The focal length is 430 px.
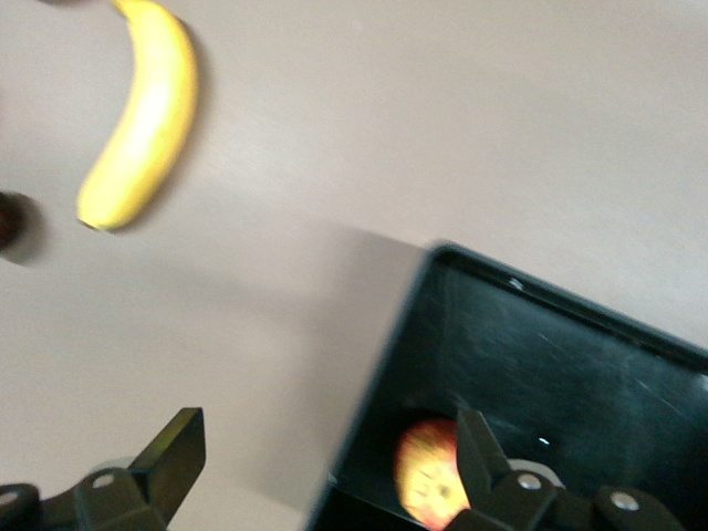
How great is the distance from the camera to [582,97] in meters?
0.323

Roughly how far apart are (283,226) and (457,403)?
20.5cm

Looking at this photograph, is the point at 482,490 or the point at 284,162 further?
the point at 284,162

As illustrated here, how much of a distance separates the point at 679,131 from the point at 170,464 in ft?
1.277

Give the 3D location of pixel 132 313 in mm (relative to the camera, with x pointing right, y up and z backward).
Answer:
(-200, -38, -377)

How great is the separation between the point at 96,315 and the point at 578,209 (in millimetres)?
417

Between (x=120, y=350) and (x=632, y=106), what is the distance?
0.467 metres

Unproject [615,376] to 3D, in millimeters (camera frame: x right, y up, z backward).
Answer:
(205, -85, -338)

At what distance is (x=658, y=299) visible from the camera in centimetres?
33.1

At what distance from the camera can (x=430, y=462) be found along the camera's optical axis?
0.297m

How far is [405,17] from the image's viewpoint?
13.01 inches

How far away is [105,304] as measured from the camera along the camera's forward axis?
37.9 cm

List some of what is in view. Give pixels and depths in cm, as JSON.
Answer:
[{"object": "apple", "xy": [429, 483], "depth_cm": 29.5}]

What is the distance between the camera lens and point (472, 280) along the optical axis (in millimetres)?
342

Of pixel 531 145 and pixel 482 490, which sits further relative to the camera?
pixel 531 145

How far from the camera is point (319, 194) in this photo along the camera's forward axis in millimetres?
350

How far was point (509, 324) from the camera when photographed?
0.343m
